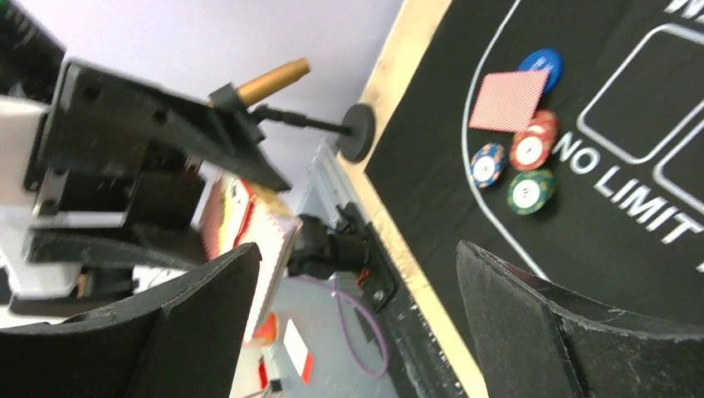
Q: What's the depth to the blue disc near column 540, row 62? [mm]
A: 363
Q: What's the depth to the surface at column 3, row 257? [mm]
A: 358
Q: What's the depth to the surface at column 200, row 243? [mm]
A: 253
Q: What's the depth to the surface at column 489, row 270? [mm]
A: 111
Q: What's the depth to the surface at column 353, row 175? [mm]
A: 673
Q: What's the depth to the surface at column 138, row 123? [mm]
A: 194
